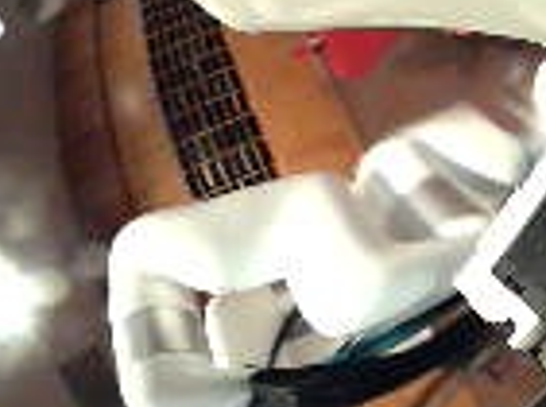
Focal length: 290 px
Query: Which one is less deep in the scene, the point at [222, 83] or the point at [238, 308]? Answer in a sentence.
Result: The point at [238, 308] is nearer the lens.
Query: What is the direct line distance between the point at [222, 83] and the point at [238, 308] in m? Tell me briefly.
Result: Somewhere around 2.88 m.
Query: The point at [280, 335] — depth in m? Tell me briefly.
Result: Looks like 0.29 m.
Query: For the log: distance between the point at [249, 83] and the point at [141, 211] in m? Tell me briefly.
Result: About 1.53 m, straight-line.
